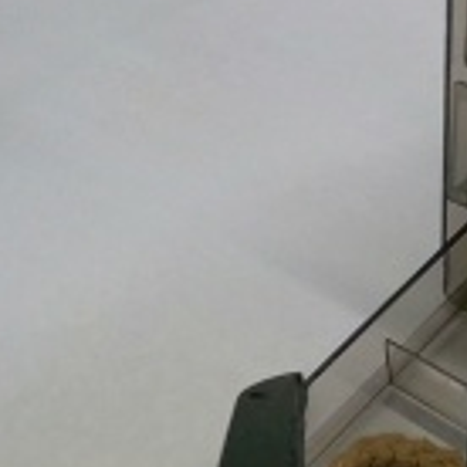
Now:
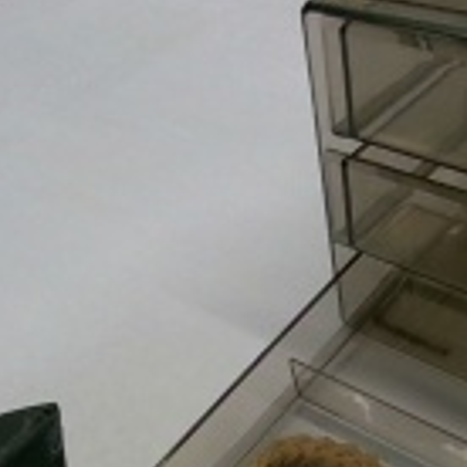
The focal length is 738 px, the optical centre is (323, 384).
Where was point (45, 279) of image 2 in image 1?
[103, 221]
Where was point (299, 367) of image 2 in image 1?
[394, 348]
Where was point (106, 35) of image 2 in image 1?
out of view
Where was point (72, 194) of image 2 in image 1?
[138, 126]
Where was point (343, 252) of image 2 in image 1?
[458, 211]
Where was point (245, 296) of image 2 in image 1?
[329, 256]
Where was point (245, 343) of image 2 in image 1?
[327, 313]
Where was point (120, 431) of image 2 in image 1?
[178, 407]
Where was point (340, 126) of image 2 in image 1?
out of view
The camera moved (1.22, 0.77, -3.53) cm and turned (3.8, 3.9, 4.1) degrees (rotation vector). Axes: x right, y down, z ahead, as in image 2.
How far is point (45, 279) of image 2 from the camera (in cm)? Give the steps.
Match in image 1: (103, 221)
Lens distortion: small
With the camera's turn undone = (103, 221) rotated by (-3.8, -3.9, -4.1) degrees = (40, 287)
Shift in y = 287 − 279 = 8 px, too small to triangulate
Depth ≈ 28.3 cm
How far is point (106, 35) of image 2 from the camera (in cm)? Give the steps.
Match in image 1: out of view, so can't triangulate
Depth ≈ 42.7 cm
